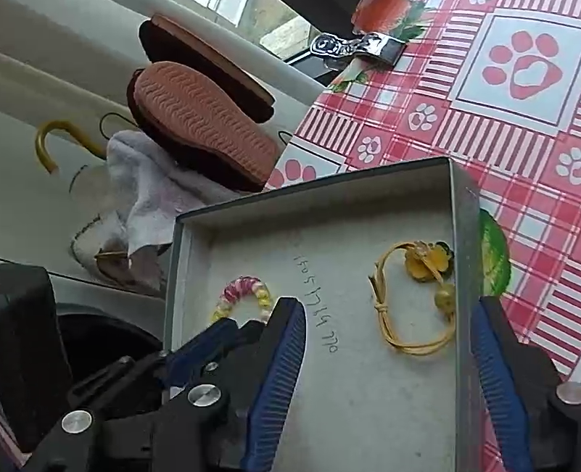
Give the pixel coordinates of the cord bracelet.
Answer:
[427, 262]

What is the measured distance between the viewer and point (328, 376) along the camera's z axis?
9.65 inches

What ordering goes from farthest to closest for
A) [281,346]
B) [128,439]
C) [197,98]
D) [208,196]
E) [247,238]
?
[208,196], [197,98], [247,238], [281,346], [128,439]

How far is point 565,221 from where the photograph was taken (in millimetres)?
177

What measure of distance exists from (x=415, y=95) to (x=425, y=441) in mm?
201

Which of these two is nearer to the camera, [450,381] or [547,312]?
[547,312]

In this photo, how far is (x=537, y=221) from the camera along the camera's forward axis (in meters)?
0.19

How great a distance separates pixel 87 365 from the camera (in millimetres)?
730

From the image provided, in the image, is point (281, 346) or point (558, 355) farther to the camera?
point (558, 355)

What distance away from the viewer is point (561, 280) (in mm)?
173

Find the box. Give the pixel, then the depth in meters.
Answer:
(326, 185), 0.241 meters

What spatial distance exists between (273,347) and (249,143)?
50.6cm

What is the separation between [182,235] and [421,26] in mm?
228

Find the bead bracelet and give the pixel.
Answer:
[246, 291]

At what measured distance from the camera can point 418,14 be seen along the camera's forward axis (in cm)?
27.7

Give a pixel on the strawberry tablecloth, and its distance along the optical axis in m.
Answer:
[543,66], 0.197 m

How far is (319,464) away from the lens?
0.24 meters

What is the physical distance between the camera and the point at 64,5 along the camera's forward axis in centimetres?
55.4

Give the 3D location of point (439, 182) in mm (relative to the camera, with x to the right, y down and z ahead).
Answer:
(72, -26, 205)

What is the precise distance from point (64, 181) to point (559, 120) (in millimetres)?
844

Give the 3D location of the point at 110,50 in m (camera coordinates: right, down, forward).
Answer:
(-0.312, -0.293, 0.655)
